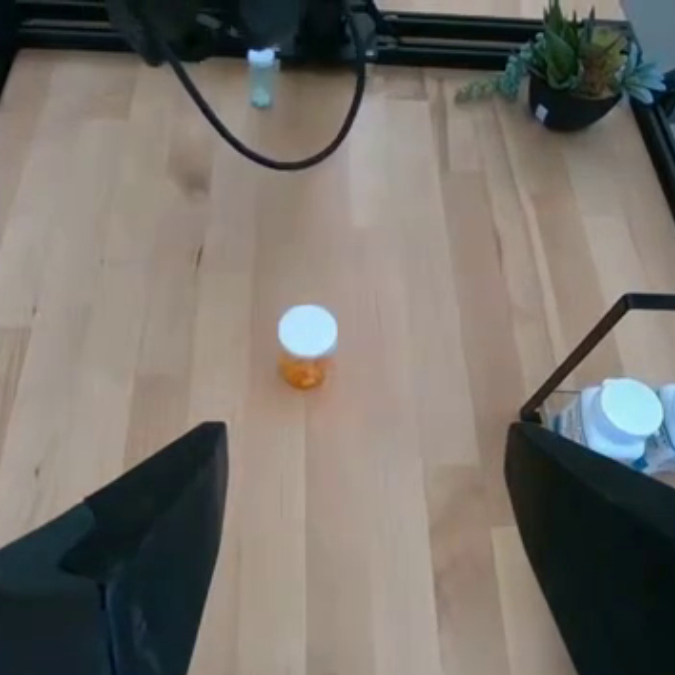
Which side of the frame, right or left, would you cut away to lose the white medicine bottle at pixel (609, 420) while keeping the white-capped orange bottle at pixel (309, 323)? right
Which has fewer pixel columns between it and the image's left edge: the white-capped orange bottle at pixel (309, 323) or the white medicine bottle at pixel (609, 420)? the white-capped orange bottle
